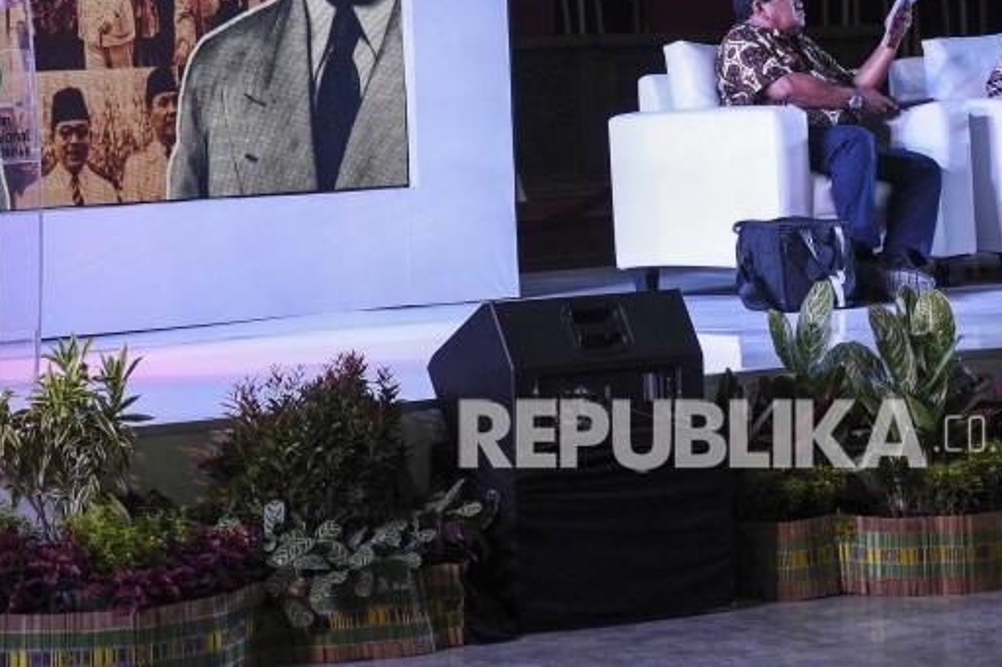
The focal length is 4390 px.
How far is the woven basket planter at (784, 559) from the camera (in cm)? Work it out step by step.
Edges: (738, 560), (839, 560)
Actual size ≈ 18.4 cm
Size in pixels = 839 - 738 = 101 px
Depth = focal length × actual size / size in pixels = 4390 × 18.4 / 101 = 799.8 cm
